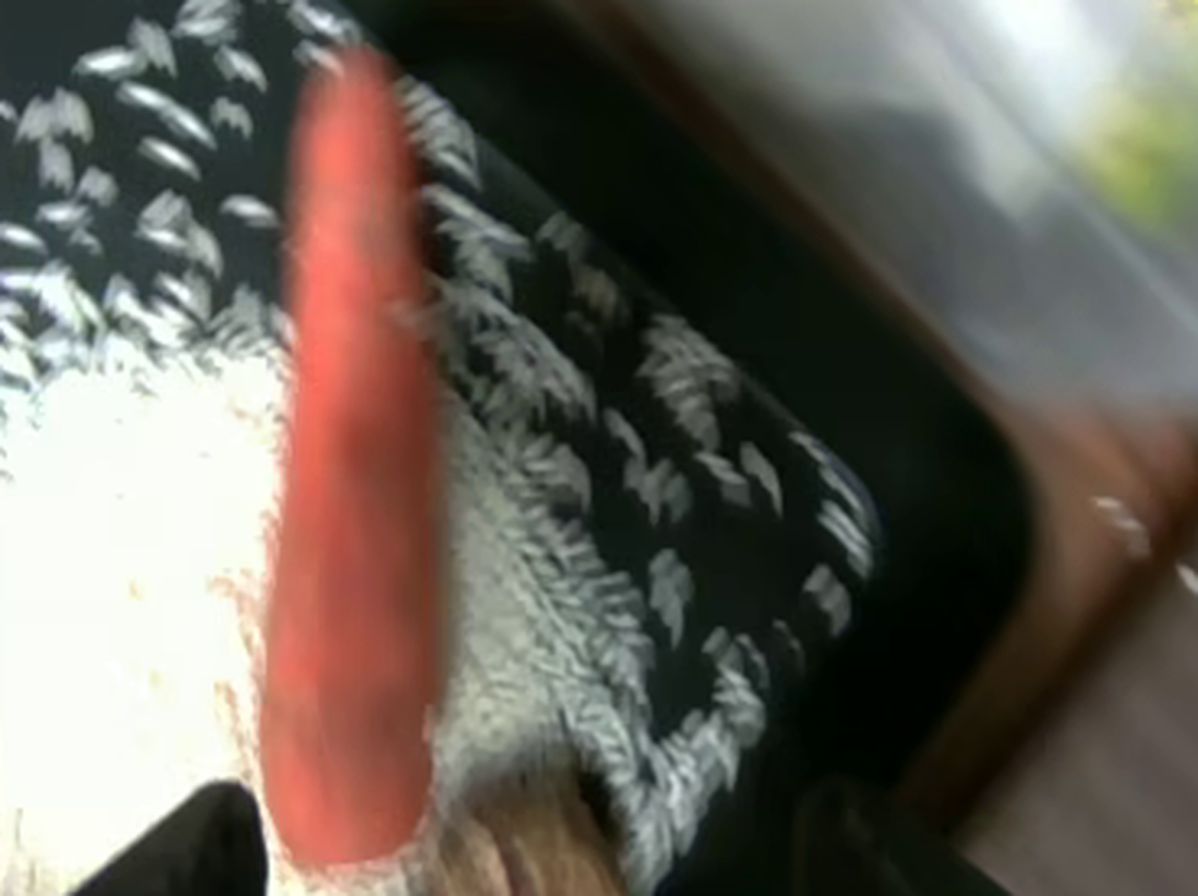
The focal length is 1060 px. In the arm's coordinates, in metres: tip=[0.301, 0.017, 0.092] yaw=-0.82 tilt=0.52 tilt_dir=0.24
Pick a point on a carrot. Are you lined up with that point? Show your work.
Carrot: pixel (349, 683)
Spot straight below the gripper: (401, 673)
Gap right in the picture ≈ -0.008 m
Gap up in the picture ≈ 0.000 m
Picture right, in the arm's axes = (cos(yaw), sin(yaw)) = (cos(-0.82), sin(-0.82)) = (0.682, -0.731)
Picture up, in the arm's axes = (-sin(yaw), cos(yaw)) = (0.731, 0.682)
Move = gap right × picture right + gap up × picture up = -0.008 × (0.682, -0.731) + 0.000 × (0.731, 0.682) = (-0.005, 0.006) m
New position = tip + move = (0.301, 0.017) + (-0.005, 0.006) = (0.296, 0.023) m
Distance to move = √((-0.005)² + 0.006²) = 0.008 m
Lined up (within 0.02 m)? 0.008 < 0.02, so yes
